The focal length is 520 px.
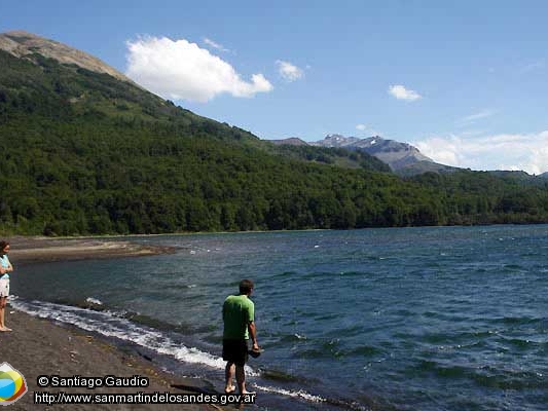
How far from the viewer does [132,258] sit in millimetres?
67619

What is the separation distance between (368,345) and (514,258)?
43.2 m

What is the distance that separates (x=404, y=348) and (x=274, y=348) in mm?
4775

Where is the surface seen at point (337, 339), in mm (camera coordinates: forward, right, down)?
(20540, 2516, 5297)

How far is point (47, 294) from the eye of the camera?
35.0 m

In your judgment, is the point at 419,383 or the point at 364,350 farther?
the point at 364,350

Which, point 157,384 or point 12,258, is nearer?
point 157,384

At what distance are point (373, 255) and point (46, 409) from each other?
60.5 meters

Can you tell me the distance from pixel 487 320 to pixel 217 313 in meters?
12.9

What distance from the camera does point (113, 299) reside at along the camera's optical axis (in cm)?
3223

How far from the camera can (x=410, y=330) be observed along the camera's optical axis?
858 inches

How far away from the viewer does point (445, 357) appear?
1773cm

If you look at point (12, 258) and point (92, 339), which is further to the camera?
point (12, 258)

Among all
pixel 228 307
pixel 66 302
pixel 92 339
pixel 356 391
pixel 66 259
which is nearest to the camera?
pixel 228 307

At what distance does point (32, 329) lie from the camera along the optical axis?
17735mm

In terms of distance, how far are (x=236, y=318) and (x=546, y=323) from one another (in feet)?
55.2

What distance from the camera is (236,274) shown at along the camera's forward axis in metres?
46.1

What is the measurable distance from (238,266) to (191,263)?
23.1 ft

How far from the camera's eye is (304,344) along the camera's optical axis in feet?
65.1

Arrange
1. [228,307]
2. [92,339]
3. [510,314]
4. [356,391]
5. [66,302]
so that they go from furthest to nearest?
[66,302], [510,314], [92,339], [356,391], [228,307]

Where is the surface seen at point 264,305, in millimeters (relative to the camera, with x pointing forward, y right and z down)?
(29424, -517, 5653)

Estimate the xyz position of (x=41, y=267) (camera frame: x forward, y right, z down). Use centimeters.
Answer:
(5573, -2453, 658)

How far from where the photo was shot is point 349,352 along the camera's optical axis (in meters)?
18.6
